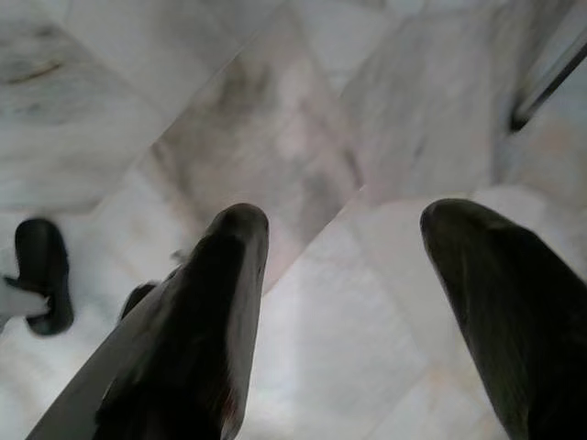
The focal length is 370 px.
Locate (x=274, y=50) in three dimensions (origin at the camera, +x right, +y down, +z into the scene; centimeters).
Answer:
(-3.3, -28.2, 63.2)

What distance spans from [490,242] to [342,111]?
60.7 centimetres

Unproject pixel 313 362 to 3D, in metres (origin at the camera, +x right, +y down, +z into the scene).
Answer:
(0.035, 0.266, 0.670)

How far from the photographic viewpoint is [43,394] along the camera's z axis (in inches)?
24.88

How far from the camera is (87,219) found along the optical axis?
2.034 ft

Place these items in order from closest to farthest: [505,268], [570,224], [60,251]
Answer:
[505,268] → [60,251] → [570,224]

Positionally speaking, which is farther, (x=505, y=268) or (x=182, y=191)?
(x=182, y=191)

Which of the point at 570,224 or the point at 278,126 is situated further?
the point at 570,224

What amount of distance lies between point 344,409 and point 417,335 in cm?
19.4

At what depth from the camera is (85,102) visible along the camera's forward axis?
61.0cm

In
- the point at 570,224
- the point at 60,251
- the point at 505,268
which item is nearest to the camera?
the point at 505,268

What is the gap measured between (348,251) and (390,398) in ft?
0.960

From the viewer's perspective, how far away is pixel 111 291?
0.630 meters

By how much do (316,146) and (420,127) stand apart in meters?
0.190

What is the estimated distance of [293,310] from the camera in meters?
0.660

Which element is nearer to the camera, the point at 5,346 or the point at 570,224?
the point at 5,346

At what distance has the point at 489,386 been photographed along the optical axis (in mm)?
73

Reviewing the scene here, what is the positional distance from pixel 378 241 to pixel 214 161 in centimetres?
32.1

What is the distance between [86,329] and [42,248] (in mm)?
154

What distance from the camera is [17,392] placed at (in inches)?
24.73

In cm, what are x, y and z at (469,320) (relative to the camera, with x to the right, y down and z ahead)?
(3.8, 2.3, 8.0)

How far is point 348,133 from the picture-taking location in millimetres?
650

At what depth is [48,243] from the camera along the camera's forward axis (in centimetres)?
60.2
